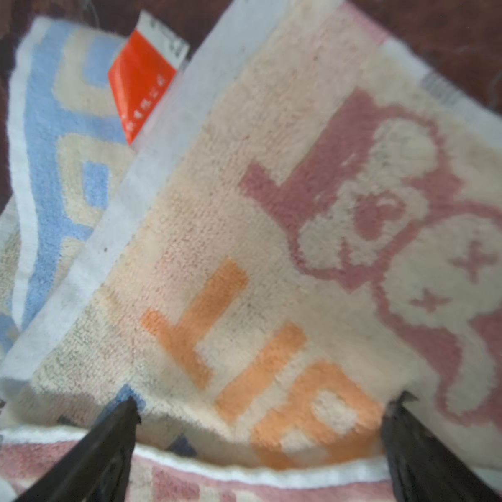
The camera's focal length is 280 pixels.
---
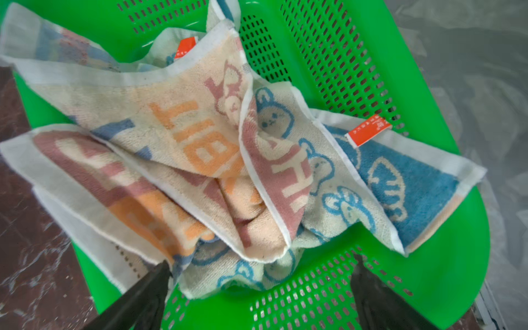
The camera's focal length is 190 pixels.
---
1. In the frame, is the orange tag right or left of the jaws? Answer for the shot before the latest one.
left
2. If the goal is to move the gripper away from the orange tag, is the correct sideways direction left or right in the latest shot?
left
